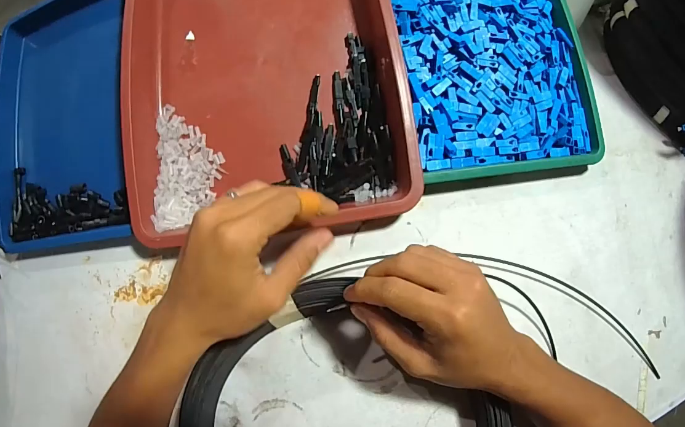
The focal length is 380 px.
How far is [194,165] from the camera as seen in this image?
35.5 centimetres

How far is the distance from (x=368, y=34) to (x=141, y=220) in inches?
11.29

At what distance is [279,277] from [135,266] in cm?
20.1

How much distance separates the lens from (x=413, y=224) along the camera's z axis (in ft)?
1.165

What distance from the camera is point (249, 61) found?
35.9 cm

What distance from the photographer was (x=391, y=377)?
30.0 cm

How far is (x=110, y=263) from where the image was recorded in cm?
34.3

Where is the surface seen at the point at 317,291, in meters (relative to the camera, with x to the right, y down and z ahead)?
(-0.019, 0.060, 0.289)

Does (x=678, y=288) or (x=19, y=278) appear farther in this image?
(x=19, y=278)

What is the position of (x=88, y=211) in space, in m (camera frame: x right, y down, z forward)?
(-0.279, -0.003, 0.351)

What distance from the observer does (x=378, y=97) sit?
35.6 centimetres

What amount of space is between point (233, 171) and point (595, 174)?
1.322ft

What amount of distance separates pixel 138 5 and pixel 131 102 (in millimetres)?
114

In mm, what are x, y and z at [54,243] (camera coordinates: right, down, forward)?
(-322, 34, 333)

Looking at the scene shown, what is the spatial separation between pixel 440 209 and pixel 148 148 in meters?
0.292

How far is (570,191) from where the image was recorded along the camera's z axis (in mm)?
362

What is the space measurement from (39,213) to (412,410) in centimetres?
45.3

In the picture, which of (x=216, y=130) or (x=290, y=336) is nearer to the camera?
(x=290, y=336)

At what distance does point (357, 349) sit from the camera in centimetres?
31.1

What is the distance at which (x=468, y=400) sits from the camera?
0.936ft
